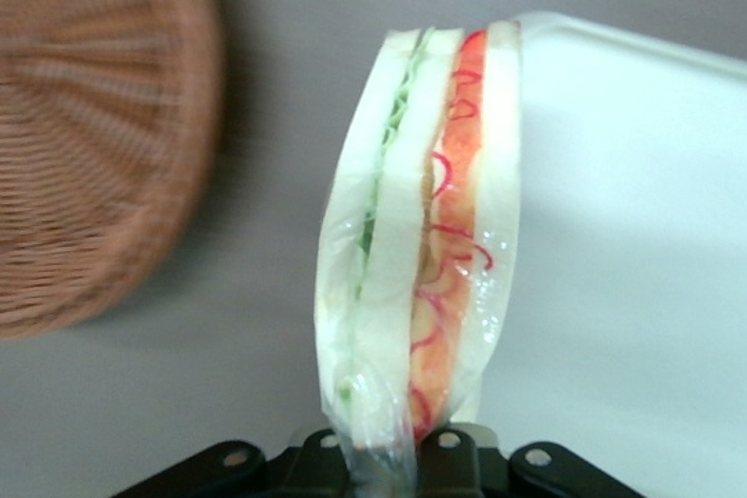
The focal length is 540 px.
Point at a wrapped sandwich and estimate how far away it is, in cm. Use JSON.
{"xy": [420, 221], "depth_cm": 13.4}
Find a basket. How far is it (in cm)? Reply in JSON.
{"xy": [97, 112], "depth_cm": 28.8}
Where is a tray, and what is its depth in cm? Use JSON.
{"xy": [691, 275], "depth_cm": 29.4}
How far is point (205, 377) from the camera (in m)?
0.34
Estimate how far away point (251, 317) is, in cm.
32.3
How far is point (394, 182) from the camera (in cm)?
14.0
